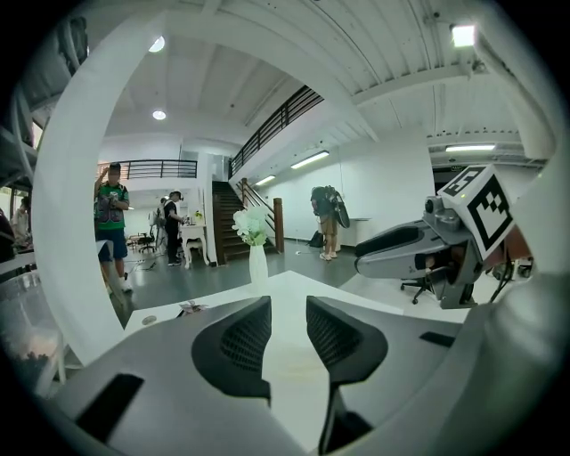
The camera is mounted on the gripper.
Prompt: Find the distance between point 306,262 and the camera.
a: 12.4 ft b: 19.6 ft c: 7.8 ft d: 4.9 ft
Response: c

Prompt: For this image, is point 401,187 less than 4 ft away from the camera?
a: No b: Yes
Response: a

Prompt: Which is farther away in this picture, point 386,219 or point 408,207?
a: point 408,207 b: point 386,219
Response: b

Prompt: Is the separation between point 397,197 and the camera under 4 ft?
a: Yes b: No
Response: b

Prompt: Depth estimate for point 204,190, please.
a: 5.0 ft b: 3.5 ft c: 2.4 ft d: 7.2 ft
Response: d

